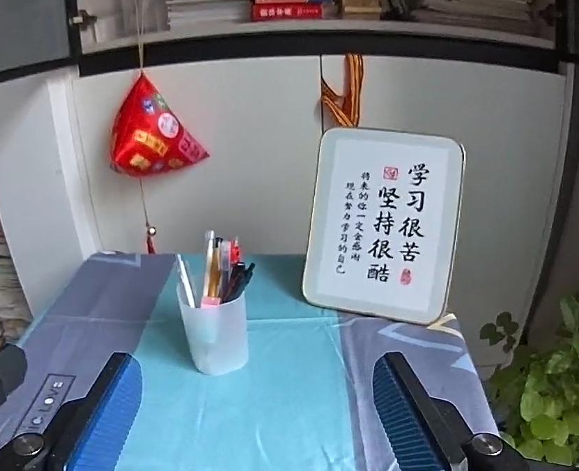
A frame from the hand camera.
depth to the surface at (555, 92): 738 mm
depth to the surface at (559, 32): 686 mm
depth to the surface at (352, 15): 782 mm
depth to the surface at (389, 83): 768 mm
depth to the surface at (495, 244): 902 mm
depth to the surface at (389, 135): 540 mm
